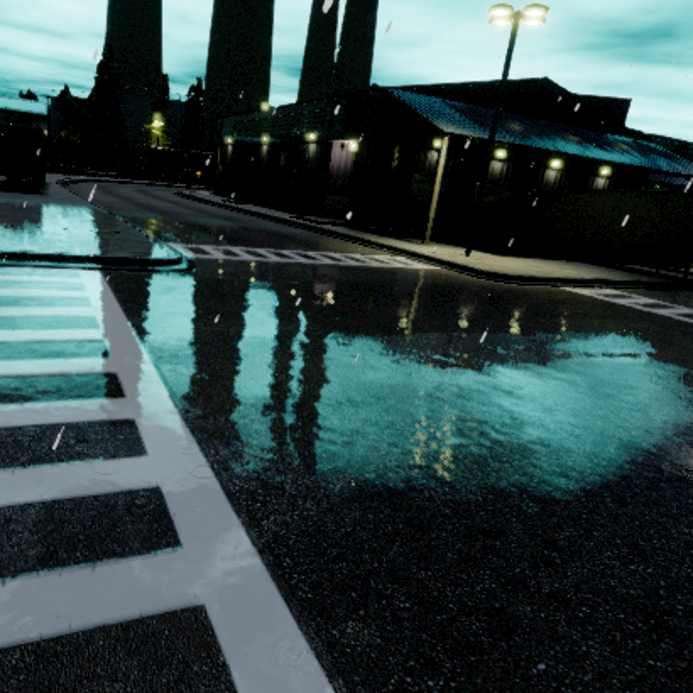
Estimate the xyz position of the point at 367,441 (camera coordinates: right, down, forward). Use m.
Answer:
(0.19, 1.06, 6.09)

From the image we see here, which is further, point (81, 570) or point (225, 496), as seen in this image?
point (225, 496)

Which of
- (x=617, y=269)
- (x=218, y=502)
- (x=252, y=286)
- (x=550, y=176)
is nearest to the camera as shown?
(x=218, y=502)

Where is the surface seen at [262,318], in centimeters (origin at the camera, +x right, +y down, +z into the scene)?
(-171, -55, 1057)

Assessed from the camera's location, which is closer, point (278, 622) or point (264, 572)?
point (278, 622)

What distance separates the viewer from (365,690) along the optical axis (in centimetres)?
308

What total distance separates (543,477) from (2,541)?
16.6ft

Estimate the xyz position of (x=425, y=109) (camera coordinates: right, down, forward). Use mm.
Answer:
(3937, -12506, 29054)

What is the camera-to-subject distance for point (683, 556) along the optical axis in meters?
5.01

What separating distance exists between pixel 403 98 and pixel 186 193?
2975 cm

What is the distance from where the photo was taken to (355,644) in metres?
3.37

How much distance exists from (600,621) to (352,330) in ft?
23.7

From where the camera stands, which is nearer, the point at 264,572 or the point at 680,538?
the point at 264,572

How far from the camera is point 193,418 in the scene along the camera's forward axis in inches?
233

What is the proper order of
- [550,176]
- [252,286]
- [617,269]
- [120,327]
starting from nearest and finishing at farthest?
[120,327]
[252,286]
[617,269]
[550,176]

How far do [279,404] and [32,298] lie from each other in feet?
19.9

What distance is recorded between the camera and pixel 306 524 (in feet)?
14.5

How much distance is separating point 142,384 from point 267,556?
3.45m

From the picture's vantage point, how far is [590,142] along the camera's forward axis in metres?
35.5

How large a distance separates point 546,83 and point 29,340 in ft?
123

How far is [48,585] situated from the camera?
329 centimetres

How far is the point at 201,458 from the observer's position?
201 inches

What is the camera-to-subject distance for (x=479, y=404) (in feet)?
25.6
